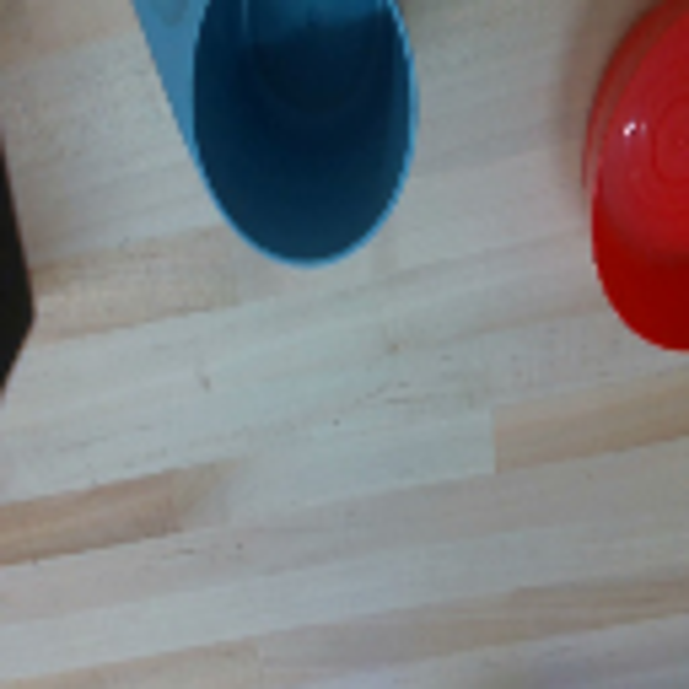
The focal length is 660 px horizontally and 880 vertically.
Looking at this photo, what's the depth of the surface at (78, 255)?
35 cm.
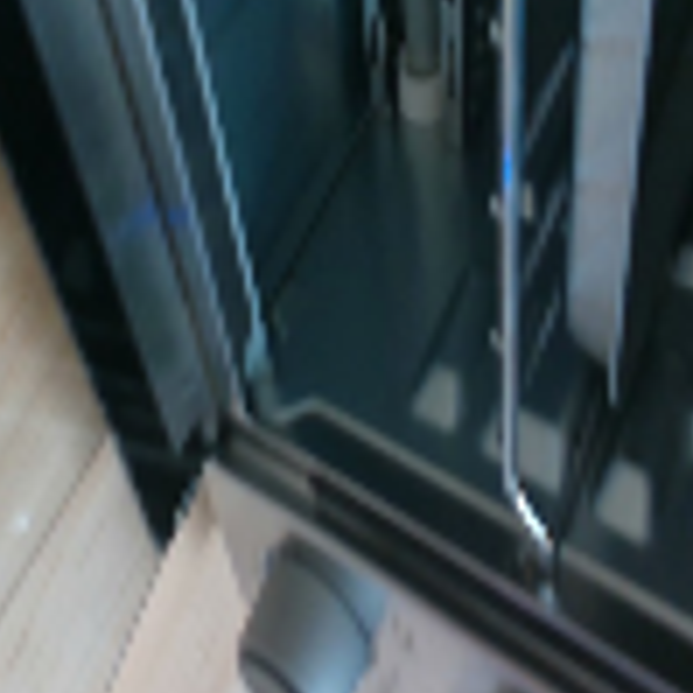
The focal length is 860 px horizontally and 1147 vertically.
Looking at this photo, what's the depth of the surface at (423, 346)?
22 cm.
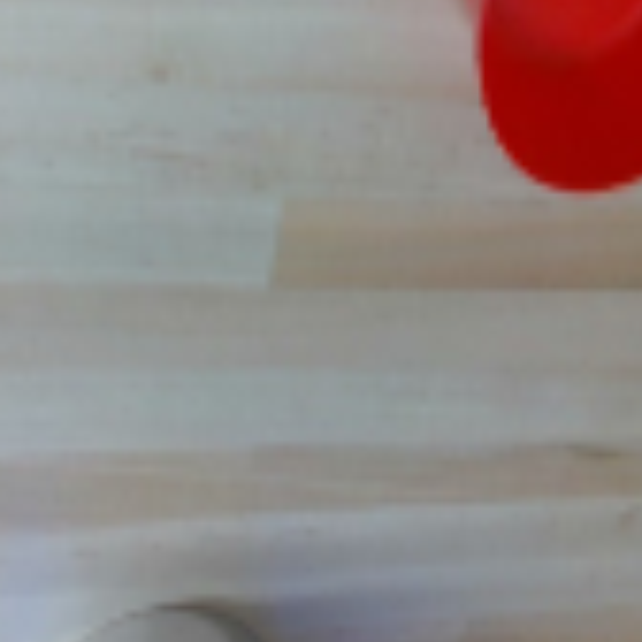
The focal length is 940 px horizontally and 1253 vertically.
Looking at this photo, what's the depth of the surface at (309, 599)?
52 cm.
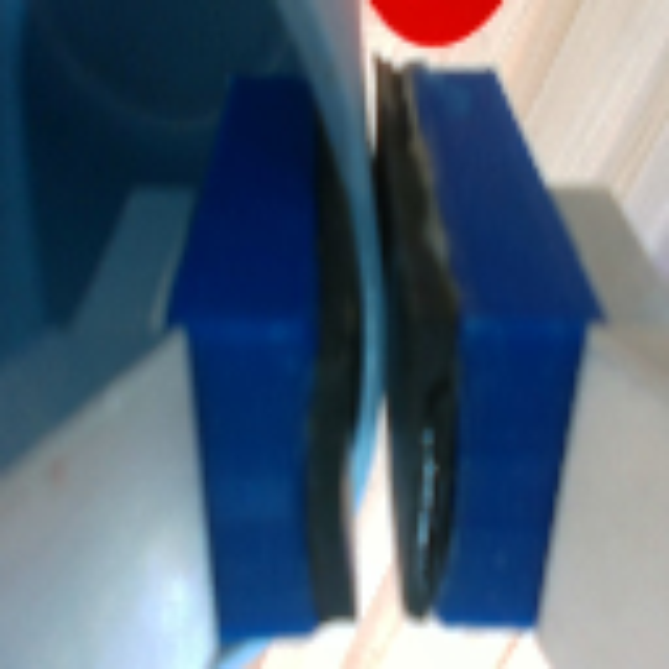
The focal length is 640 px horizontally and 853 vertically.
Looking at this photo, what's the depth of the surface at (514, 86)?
44 cm.
